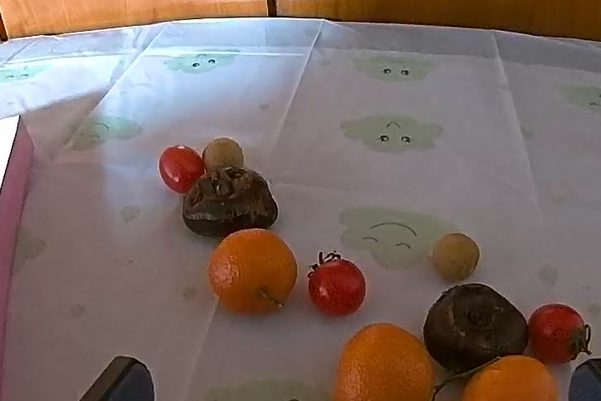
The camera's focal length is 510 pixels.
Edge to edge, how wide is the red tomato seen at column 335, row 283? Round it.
Approximately 3 cm.

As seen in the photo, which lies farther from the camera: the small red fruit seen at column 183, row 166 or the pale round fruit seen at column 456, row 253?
It would be the small red fruit.

